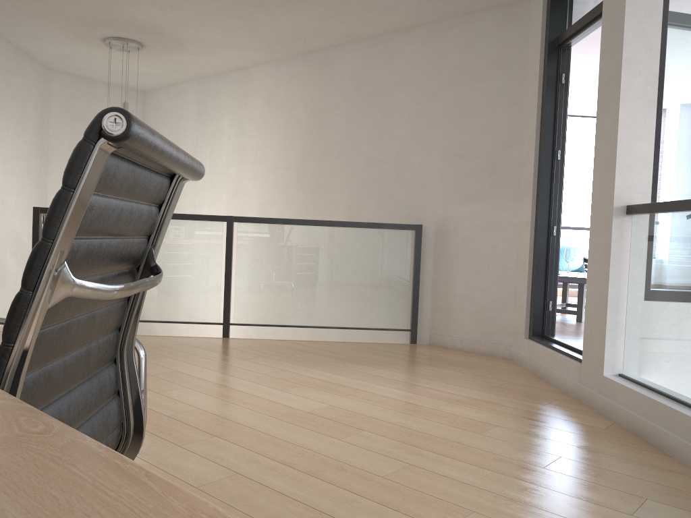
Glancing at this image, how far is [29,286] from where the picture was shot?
62cm

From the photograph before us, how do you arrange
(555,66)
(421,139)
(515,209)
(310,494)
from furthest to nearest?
(421,139) → (515,209) → (555,66) → (310,494)

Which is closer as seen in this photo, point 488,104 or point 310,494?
point 310,494

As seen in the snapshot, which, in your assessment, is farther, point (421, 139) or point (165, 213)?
point (421, 139)

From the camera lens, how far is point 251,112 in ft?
21.5

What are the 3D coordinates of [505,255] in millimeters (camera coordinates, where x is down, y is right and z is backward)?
(-23, 1227, -4581)

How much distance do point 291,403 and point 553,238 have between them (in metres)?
2.27

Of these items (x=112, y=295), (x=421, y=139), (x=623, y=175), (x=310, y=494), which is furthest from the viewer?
(x=421, y=139)

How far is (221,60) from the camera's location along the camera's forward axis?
21.0 feet

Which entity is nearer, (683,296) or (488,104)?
(683,296)

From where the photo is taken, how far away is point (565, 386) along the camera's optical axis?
11.7 ft

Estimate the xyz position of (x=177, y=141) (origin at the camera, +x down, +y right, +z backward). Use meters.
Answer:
(-1.48, -2.11, -7.51)

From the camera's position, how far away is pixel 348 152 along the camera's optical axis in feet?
18.5

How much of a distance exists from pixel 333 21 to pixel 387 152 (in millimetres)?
1198

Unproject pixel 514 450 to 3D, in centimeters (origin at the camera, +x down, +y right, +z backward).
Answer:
(81, 71, -253)

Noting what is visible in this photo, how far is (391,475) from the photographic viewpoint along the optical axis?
2.19 meters

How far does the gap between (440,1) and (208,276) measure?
2.83 m

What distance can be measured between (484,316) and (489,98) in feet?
5.60

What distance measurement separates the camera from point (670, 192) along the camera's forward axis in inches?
131

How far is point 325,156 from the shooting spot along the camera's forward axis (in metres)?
5.83

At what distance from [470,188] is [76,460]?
4681 millimetres

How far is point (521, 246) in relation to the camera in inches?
174

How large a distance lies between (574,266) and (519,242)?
459 centimetres
